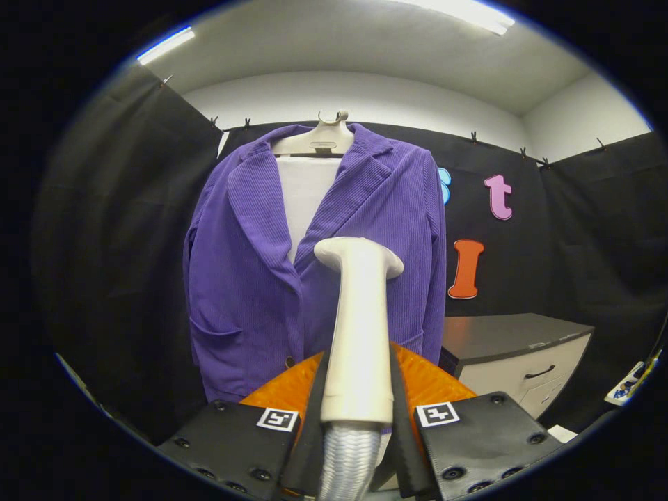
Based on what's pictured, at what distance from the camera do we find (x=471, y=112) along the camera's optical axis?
58.43 inches

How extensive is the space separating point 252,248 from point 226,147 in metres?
1.241

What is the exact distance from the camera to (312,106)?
1.565m

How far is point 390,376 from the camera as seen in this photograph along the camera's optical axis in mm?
92

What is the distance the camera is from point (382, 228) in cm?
32.8

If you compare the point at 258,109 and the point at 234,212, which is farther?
the point at 258,109

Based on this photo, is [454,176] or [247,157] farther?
[454,176]

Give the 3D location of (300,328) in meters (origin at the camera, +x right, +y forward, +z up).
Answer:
(-0.046, 0.285, -0.117)

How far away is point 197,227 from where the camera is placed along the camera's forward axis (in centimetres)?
34.3

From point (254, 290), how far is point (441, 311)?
0.299 m

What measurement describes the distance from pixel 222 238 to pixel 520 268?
4.249ft

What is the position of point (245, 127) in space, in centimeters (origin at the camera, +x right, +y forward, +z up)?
(-58.9, 117.2, 89.5)

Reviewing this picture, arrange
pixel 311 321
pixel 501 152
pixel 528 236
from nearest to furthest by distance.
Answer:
pixel 311 321 < pixel 528 236 < pixel 501 152

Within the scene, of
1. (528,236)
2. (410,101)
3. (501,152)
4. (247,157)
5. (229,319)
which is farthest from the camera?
(410,101)

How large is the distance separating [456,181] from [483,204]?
0.197 meters

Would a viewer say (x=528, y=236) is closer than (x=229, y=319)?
No

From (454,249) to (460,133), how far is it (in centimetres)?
85.9

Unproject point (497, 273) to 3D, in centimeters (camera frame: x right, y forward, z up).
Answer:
(80.9, 92.2, -12.3)

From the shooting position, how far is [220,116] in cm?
159.8

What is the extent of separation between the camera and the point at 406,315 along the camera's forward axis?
29.6cm

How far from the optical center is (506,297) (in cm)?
90.1

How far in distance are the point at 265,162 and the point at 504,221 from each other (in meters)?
1.161

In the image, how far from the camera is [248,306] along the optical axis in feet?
1.022
